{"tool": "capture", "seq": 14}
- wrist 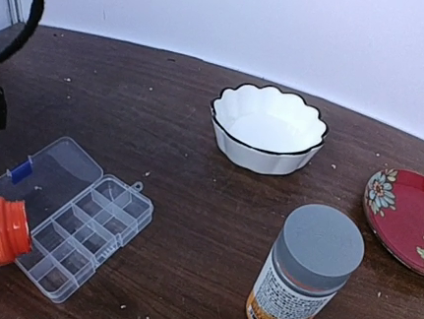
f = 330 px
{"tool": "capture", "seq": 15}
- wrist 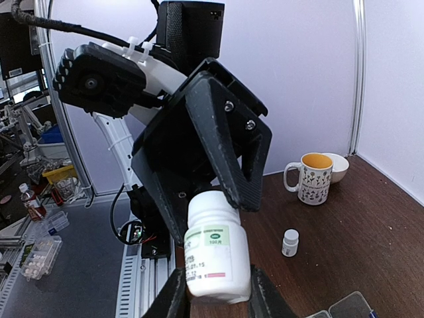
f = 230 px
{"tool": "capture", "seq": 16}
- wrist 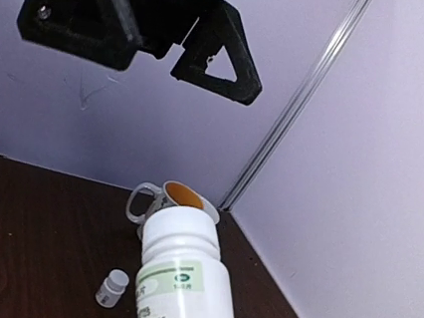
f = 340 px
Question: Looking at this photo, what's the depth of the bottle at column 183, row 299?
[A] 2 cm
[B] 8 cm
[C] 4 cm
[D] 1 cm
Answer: B

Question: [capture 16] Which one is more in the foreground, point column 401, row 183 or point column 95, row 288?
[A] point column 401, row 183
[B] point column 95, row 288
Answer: B

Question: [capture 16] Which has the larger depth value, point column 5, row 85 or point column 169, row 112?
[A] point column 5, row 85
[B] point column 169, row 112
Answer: B

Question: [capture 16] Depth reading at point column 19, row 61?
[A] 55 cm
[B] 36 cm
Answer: A

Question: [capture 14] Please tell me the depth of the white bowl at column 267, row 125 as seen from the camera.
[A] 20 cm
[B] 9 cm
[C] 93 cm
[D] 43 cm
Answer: D

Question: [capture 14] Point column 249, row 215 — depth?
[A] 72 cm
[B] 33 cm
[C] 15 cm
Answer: B

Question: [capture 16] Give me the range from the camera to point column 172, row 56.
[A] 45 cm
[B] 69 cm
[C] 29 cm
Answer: B

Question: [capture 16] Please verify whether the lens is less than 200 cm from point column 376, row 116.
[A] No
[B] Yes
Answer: B

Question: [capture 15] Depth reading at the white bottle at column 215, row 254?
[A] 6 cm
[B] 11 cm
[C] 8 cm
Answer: C

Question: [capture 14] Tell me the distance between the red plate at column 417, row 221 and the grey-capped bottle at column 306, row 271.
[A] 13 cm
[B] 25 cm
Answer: B

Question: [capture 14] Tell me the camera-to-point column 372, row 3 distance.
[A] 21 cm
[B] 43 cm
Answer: B

